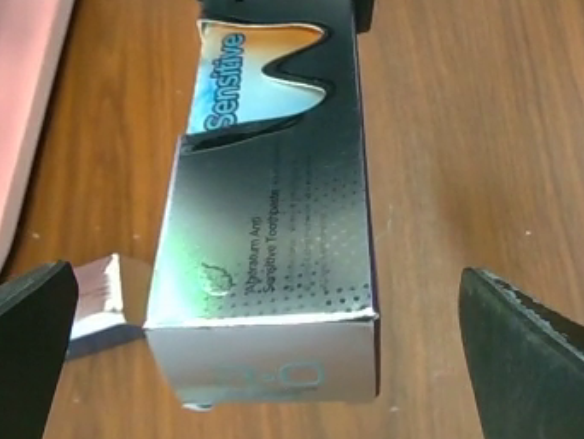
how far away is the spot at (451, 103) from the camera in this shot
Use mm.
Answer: 403 millimetres
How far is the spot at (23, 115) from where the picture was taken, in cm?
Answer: 52.3 centimetres
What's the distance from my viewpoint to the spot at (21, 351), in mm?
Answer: 122 millimetres
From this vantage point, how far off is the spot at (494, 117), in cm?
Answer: 39.0 centimetres
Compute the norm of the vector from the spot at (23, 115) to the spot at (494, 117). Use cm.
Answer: 35.9 centimetres
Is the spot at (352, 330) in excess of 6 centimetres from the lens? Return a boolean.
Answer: True
